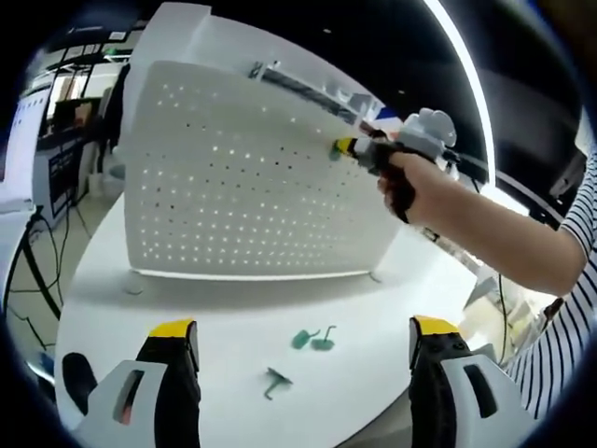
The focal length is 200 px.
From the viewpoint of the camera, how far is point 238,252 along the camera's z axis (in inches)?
14.64

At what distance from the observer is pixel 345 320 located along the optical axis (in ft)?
1.351

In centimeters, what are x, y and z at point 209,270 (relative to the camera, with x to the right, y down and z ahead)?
(-18.4, 8.4, 36.3)

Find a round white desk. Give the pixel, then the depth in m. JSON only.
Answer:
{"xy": [215, 322], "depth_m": 0.290}

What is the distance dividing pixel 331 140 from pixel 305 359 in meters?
0.391

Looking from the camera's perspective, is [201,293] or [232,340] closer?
[232,340]

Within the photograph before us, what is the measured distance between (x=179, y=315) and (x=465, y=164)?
570.7 centimetres

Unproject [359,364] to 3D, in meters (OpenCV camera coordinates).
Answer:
(0.113, 0.263, 0.306)

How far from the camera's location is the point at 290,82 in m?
1.957

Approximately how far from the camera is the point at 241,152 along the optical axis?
27.8cm

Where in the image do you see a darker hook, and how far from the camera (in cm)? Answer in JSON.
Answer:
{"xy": [276, 382], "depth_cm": 23.3}

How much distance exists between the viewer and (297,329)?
1.142ft

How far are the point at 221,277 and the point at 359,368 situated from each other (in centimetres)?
33.4

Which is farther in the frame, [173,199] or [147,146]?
[173,199]

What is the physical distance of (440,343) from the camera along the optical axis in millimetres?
63

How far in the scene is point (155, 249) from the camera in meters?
0.285

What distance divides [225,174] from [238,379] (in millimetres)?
311

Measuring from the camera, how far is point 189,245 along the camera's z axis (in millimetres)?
316

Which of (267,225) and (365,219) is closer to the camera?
(267,225)
